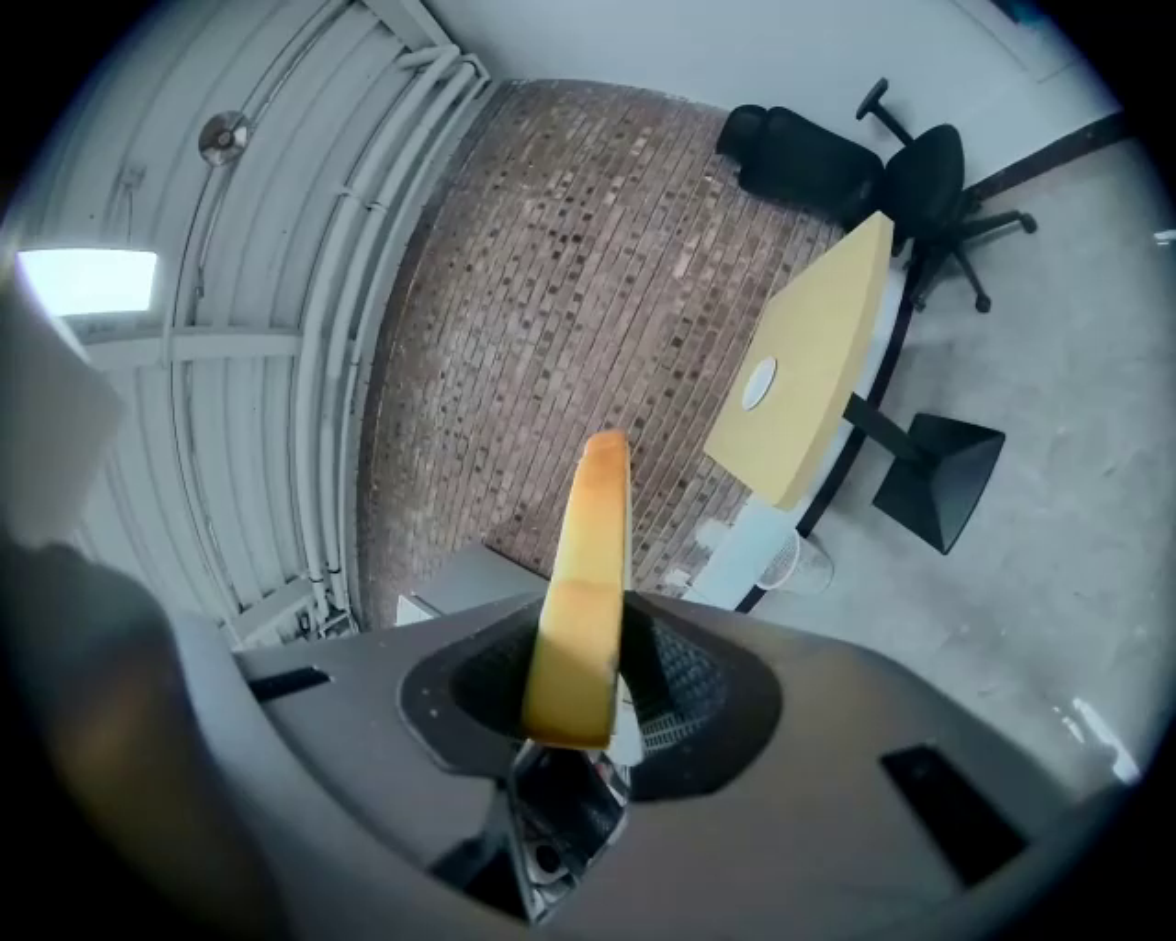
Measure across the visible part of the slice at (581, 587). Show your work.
Real span ~ 2.7 cm
Edge pixels: (549, 584), (624, 592)
Span in pixels = sqrt((624 - 549)**2 + (592 - 584)**2) = 75 px
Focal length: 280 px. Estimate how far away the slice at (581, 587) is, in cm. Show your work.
Depth = focal length * real span / span in pixels = 280 * 2.7 / 75 = 10.1 cm
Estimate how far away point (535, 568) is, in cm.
155.8
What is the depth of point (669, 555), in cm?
137.0
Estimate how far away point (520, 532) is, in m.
1.508
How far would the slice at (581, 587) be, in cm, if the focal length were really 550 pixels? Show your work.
Depth = focal length * real span / span in pixels = 550 * 2.7 / 75 = 19.8 cm
